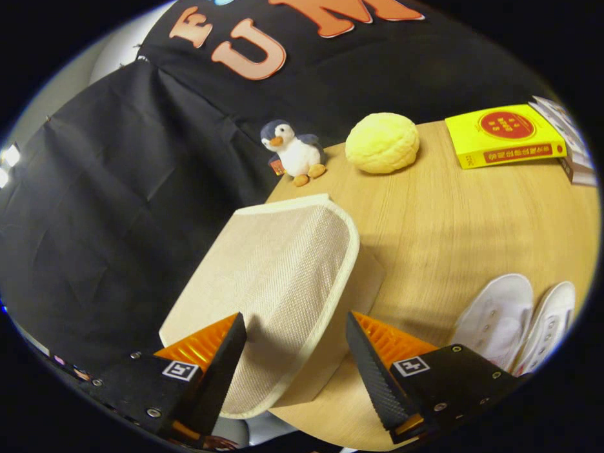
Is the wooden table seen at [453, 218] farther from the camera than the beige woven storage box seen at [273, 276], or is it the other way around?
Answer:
the wooden table
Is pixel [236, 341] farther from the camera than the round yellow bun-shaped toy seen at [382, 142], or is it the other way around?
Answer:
the round yellow bun-shaped toy seen at [382, 142]
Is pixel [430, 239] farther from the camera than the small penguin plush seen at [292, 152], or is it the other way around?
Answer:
the small penguin plush seen at [292, 152]
